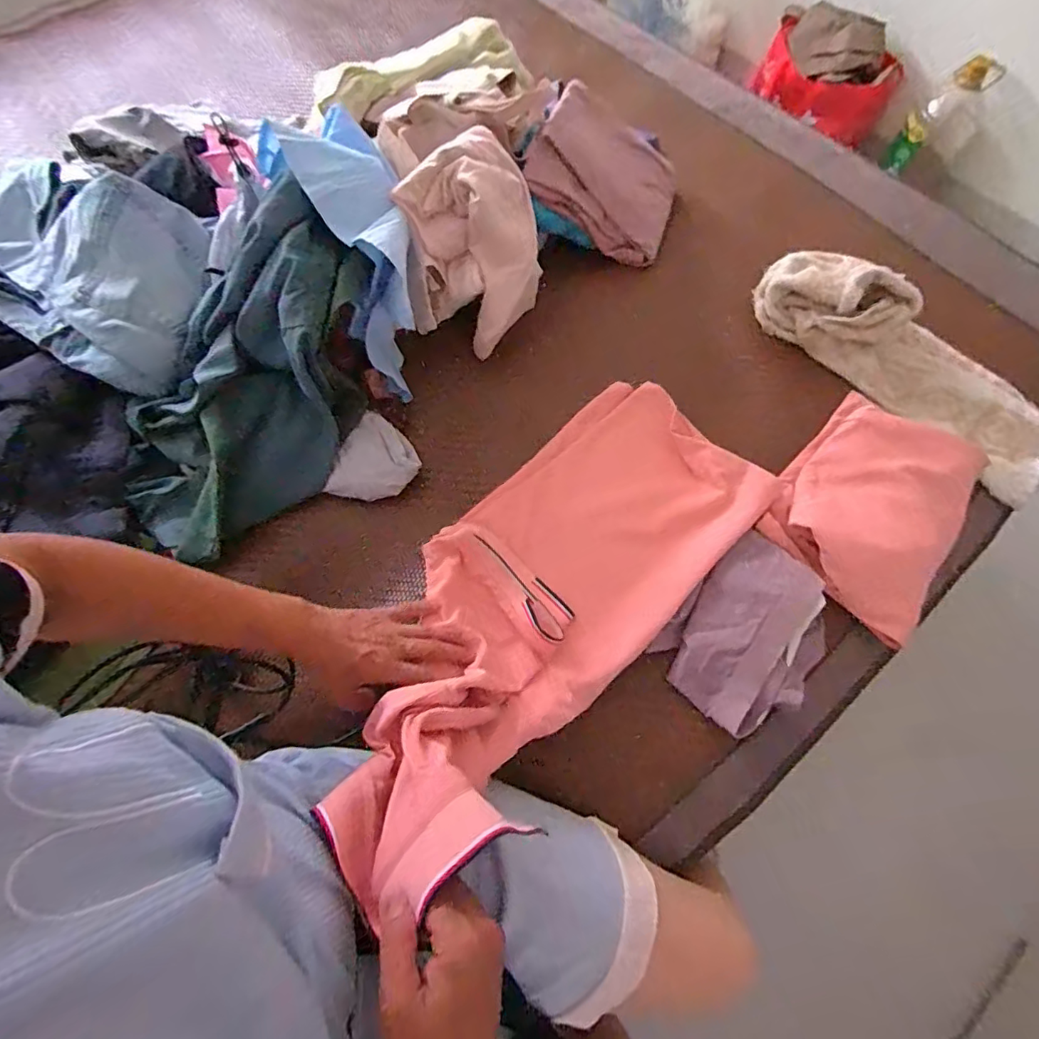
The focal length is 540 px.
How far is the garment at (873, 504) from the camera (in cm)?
58.2
